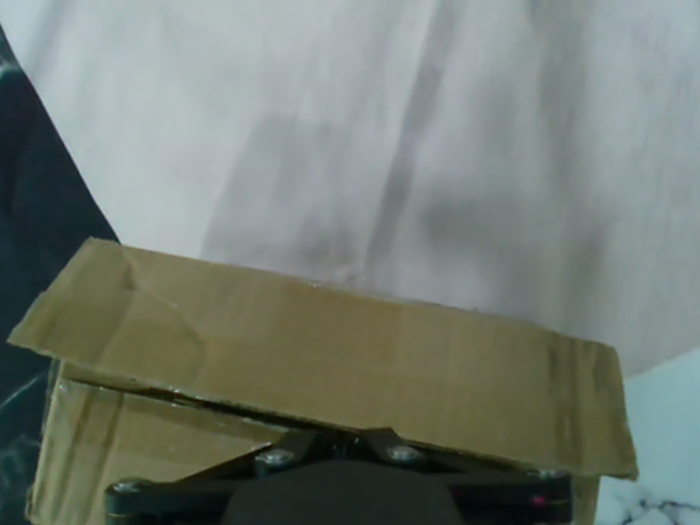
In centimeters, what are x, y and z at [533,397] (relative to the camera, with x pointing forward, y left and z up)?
(21.5, -6.0, -4.4)

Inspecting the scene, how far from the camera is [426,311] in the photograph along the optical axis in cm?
24.2

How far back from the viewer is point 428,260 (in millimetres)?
385

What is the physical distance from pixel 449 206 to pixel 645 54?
0.470 feet

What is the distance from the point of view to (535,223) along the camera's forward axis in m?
0.383

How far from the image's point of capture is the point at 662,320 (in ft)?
1.239

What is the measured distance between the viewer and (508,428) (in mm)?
203

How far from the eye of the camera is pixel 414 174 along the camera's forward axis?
1.273 feet

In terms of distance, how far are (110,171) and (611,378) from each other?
0.998 ft

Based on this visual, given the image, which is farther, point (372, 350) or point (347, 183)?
point (347, 183)

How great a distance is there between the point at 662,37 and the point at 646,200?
96mm

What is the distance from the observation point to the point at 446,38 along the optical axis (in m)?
0.390

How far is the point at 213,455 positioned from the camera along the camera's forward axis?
24.8 centimetres

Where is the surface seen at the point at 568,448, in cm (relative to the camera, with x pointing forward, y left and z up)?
(20.1, -6.6, -5.6)

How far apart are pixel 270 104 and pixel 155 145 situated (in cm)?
7.3

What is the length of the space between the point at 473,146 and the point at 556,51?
0.241ft

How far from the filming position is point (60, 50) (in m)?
0.400

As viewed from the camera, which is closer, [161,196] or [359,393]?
[359,393]

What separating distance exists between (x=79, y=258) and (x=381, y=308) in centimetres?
11.1

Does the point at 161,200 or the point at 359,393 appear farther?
the point at 161,200

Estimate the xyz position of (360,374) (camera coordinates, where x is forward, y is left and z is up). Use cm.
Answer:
(22.0, -0.4, -3.7)
